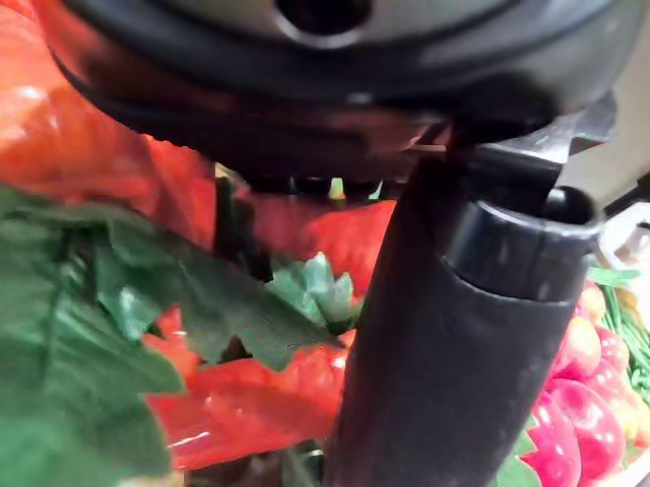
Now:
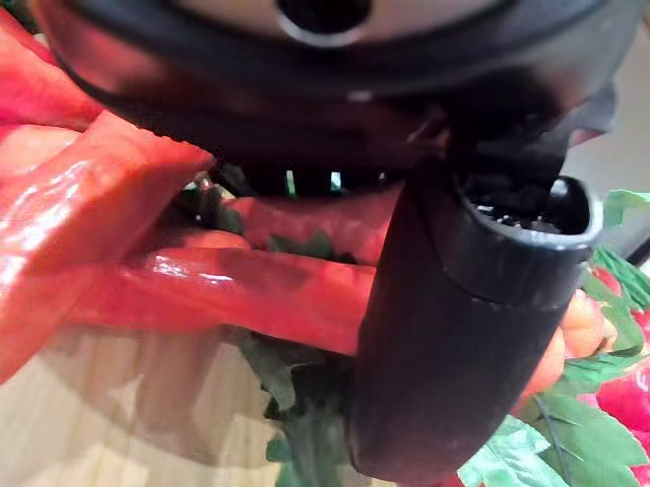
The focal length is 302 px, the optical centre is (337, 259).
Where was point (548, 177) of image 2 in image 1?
on the gripper
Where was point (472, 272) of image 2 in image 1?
on the gripper
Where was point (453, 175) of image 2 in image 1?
on the gripper
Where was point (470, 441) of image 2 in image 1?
on the gripper
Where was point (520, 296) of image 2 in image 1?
on the gripper
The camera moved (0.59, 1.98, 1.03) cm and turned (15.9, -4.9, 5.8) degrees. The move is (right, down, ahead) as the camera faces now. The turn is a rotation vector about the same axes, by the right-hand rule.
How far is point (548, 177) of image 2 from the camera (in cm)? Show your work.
In image 1: it moves with the camera, so can't triangulate
Estimated depth: about 5.0 cm
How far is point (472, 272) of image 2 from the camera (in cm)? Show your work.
In image 1: it moves with the camera, so can't triangulate
Estimated depth: about 4.6 cm
